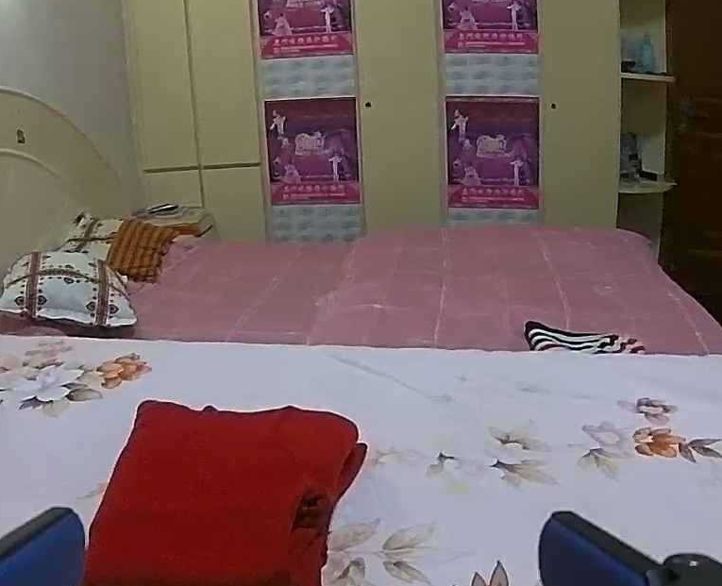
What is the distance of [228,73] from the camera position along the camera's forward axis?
282.8 centimetres

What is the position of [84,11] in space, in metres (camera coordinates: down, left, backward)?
(-1.114, 1.049, -2.417)

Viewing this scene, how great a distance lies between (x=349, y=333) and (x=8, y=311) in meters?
0.868

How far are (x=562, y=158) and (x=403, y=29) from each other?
2.821 ft

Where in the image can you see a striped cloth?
(578, 342)

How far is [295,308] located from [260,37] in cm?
144.9

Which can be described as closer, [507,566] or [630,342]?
[507,566]

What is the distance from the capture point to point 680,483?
555 mm

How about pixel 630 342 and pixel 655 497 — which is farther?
pixel 630 342

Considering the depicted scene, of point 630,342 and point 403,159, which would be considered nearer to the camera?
point 630,342

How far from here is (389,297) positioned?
174.4 cm

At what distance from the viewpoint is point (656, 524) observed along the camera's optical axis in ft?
1.661

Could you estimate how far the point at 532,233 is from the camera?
2.324m

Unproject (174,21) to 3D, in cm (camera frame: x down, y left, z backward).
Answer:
(-117.1, 77.6, -275.3)

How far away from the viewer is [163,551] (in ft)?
1.423

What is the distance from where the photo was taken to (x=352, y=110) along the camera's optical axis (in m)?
2.865

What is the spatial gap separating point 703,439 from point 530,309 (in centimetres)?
103.2

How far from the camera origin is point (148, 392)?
30.13 inches
